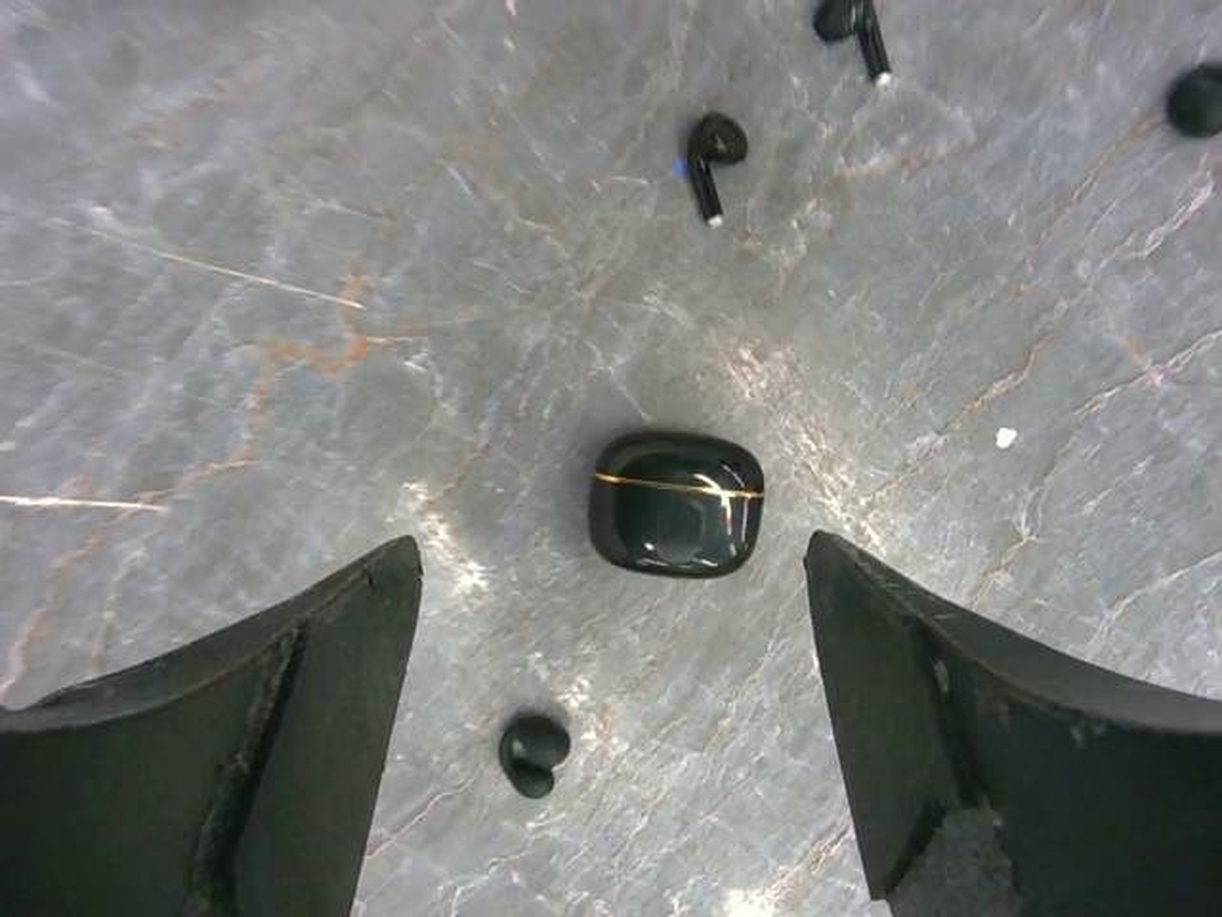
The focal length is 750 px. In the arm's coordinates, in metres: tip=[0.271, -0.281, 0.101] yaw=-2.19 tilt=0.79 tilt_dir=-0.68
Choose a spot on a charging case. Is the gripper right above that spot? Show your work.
Charging case: at (678, 501)
Spot straight below the gripper: (601, 502)
Gap right in the image: about 0.022 m
Gap up in the image: about 0.001 m
Image right, in the arm's axes = (cos(yaw), sin(yaw)) = (cos(-2.19), sin(-2.19)) = (-0.580, -0.814)
Image up, in the arm's axes = (-sin(yaw), cos(yaw)) = (0.814, -0.580)
Move = gap right * image right + gap up * image up = 0.022 * (-0.580, -0.814) + 0.001 * (0.814, -0.580) = (-0.012, -0.018) m
New position = tip + move = (0.271, -0.281) + (-0.012, -0.018) = (0.259, -0.299) m
Length of the move = sqrt((-0.012)^2 + (-0.018)^2) = 0.022 m
Lined up (within 0.02 m)? 0.022 >= 0.02, so no
